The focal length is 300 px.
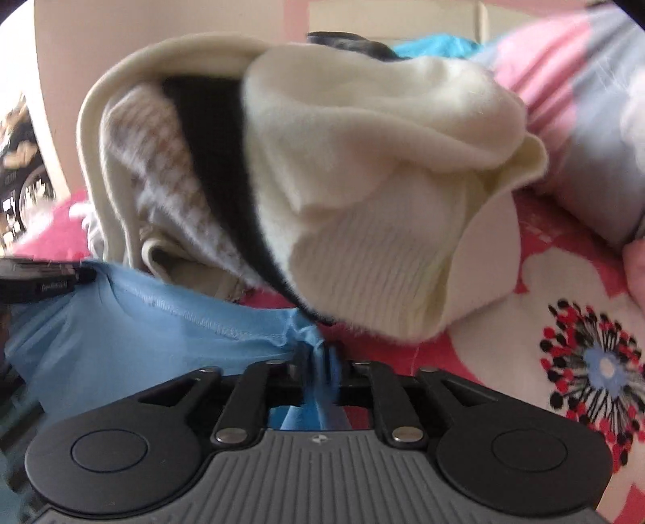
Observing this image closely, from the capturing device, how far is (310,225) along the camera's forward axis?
0.127 meters

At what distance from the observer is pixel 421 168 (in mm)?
147

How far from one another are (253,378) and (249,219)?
0.079 meters

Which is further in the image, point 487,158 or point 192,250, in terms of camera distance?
point 192,250

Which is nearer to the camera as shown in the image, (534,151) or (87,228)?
(534,151)

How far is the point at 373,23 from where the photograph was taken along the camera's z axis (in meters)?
0.756

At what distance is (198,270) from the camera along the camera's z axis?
0.667 ft

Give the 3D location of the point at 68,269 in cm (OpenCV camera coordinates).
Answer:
(-20.8, -0.4, 18.7)

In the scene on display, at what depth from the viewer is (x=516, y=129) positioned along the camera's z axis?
13.5 centimetres

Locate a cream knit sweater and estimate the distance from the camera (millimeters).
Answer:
(383, 180), 142 millimeters

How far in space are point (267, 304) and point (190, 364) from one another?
63mm

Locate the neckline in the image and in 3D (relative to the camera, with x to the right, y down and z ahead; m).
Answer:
(194, 317), at (-0.073, 0.025, 0.163)

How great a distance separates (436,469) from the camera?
0.045 metres

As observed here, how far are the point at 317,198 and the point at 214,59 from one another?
15.7 centimetres

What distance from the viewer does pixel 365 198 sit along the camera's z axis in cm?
13.9

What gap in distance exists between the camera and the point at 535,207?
0.274 meters

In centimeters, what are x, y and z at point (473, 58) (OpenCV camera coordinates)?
(21.6, -30.5, 30.2)

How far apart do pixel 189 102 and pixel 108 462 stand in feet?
0.604
